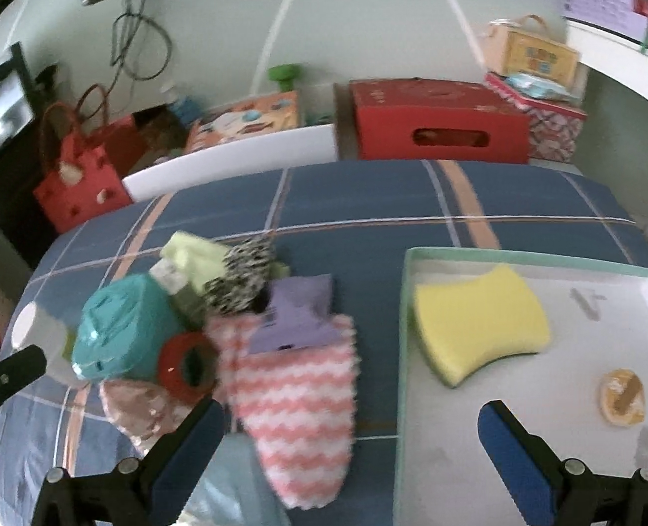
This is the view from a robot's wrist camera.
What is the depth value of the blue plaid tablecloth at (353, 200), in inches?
roughly 14.0 in
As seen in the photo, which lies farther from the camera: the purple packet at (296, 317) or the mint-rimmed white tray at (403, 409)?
the purple packet
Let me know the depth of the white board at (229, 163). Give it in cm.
roughly 47.7 cm
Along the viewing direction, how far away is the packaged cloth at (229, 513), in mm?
roughly 131 mm
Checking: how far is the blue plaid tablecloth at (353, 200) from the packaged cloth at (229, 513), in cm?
roughly 32.8 cm
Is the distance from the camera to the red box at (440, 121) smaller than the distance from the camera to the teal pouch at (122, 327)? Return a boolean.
false
